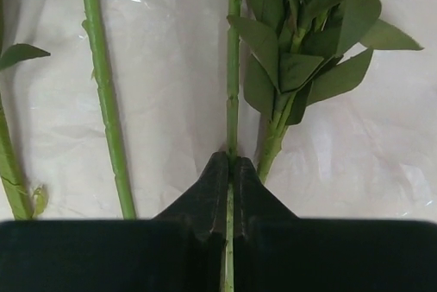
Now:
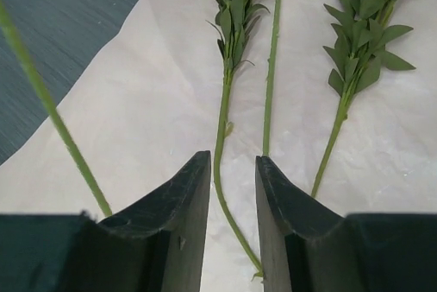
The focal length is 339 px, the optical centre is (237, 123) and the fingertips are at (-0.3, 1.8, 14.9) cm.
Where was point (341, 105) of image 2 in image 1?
[272, 135]
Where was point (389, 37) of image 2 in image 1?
out of view
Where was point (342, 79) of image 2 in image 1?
[274, 83]
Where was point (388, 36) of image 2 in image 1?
out of view
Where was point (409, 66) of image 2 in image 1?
[412, 46]
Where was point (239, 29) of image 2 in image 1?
out of view
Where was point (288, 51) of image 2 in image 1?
out of view
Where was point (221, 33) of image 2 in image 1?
out of view
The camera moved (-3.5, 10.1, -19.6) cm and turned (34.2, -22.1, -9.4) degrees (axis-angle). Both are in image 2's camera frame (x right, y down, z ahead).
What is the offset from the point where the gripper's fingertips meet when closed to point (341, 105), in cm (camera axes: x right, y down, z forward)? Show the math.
Same point in image 1: (272, 135)
Lens distortion: small
With the camera's turn undone = (272, 135) rotated by (-34.2, 22.1, 9.4) degrees = (427, 418)
Parallax in y = 418 - 105 = 313 px
Pixels from centre = 418 - 123 = 295 px
Depth = (focal length * move down - pixels from centre * move ahead) / parallax = (339 * 10.1 - 295 * (-19.6)) / 313 = (3423.9 - (-5782)) / 313 = 9205.9 / 313 = 29.4 cm
Right of the camera = (x - centre x) * depth / focal length = (341 - 237) * 29.4 / 339 = 9.0 cm
Down from the camera = (y - centre y) * depth / focal length = (105 - 123) * 29.4 / 339 = -1.6 cm
Offset = (right, down, depth) - fingertips = (9.0, -1.6, 29.4) - (-0.3, 1.8, 14.9) = (9.3, -3.4, 14.5) cm
Would the fingertips close on that exact spot? no
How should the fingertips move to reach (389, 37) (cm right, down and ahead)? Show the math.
Same point in image 1: out of view, so can't triangulate
Depth: about 28.6 cm
Right of the camera = (x - centre x) * depth / focal length = (389 - 237) * 28.6 / 339 = 12.8 cm
Down from the camera = (y - centre y) * depth / focal length = (37 - 123) * 28.6 / 339 = -7.3 cm
Offset = (right, down, depth) - fingertips = (12.8, -7.3, 28.6) - (-0.3, 1.8, 14.9) = (13.1, -9.1, 13.7) cm
Would the fingertips close on that exact spot? no
